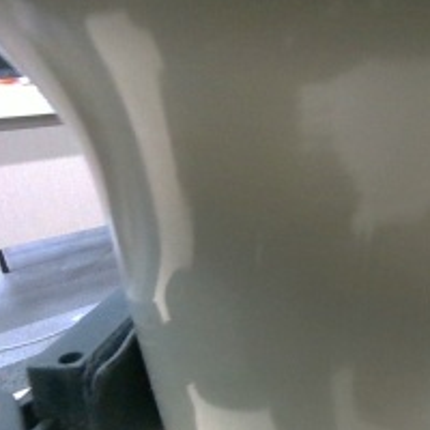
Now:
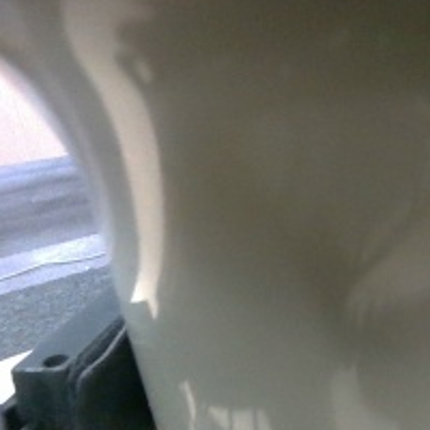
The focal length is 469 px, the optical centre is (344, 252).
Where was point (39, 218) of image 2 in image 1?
[71, 283]
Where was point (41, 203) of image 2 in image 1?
[71, 270]
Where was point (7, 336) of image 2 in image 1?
hidden
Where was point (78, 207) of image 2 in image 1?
[104, 272]
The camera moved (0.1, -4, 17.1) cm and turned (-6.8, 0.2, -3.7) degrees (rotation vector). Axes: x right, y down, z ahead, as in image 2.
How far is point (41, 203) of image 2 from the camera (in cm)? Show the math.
Same point in image 1: (71, 270)
Lens distortion: small
Corrected for the turn = (71, 270) rotated by (6.8, -0.2, 3.7) degrees = (69, 196)
Parallax in x = 69 - 41 = 28 px
Pixels from centre = 69 - 344 = -275 px
Depth = (focal length * move right - pixels from centre * move ahead) / parallax = (469 * 0.1 - (-275) * 17.1) / 28 = (46.9 - (-4702.5)) / 28 = 4749.4 / 28 = 169.6 cm
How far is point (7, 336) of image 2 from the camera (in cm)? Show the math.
Same point in image 1: hidden, so can't triangulate
Estimated depth ≈ 115.7 cm
